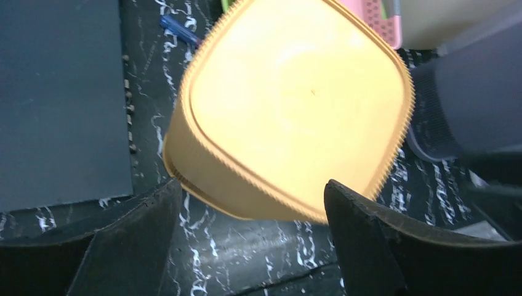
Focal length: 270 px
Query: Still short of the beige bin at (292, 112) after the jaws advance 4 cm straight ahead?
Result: Yep
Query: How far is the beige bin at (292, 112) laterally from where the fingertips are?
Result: Right: 3.4 cm
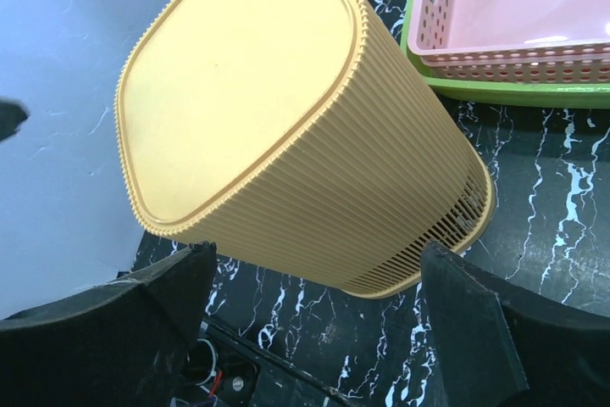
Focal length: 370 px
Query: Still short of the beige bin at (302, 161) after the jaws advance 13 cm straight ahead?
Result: Nope
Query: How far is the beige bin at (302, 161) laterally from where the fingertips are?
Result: Left: 0.9 cm
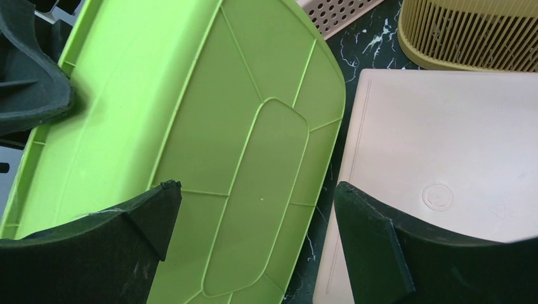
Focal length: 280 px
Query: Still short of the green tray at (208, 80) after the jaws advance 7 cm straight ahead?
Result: Nope
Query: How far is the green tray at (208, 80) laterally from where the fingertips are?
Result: Left: 2.6 cm
